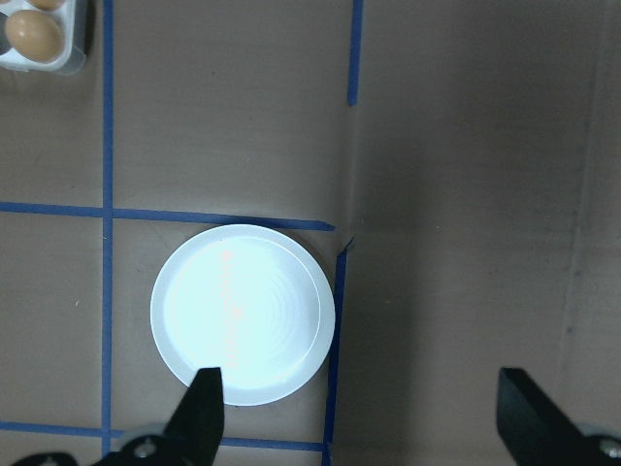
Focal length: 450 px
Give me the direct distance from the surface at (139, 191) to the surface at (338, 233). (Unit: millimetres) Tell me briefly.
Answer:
roughly 203 mm
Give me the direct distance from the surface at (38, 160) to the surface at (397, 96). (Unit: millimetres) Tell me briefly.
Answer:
roughly 360 mm
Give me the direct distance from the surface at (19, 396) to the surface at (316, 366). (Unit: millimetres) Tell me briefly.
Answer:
roughly 318 mm
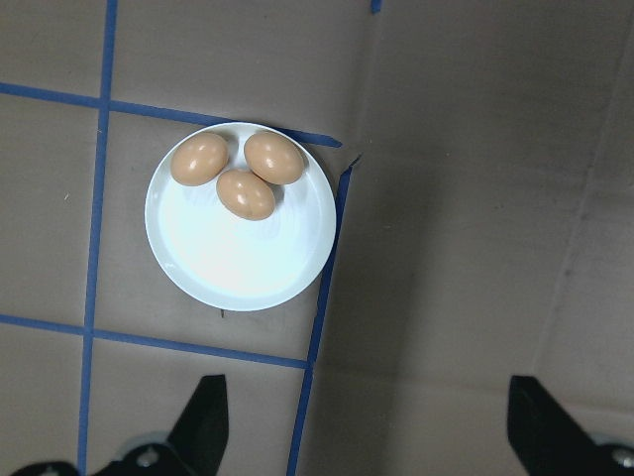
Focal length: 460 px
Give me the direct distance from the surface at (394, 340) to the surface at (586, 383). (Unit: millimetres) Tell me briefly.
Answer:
roughly 212 mm
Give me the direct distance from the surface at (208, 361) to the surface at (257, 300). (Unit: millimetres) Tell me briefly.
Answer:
roughly 90 mm
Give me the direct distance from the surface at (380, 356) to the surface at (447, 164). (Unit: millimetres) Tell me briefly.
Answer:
roughly 209 mm
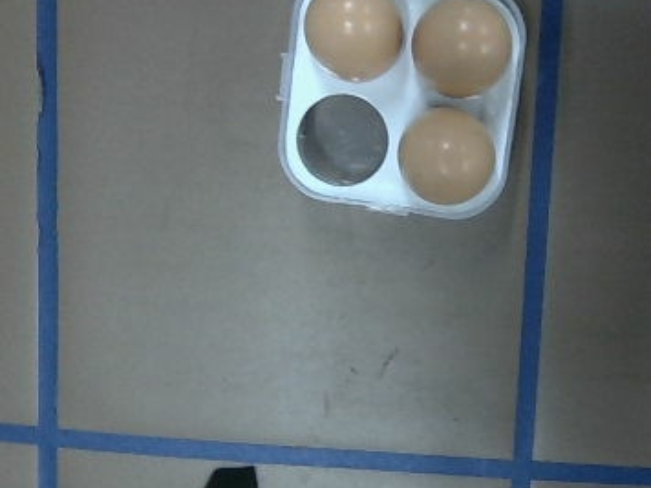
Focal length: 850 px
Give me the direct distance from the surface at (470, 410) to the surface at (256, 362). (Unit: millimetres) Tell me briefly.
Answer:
roughly 108 mm
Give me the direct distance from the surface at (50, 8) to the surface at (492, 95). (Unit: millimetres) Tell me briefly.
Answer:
roughly 215 mm
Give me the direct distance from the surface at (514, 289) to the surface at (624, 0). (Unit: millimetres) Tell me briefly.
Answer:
roughly 146 mm
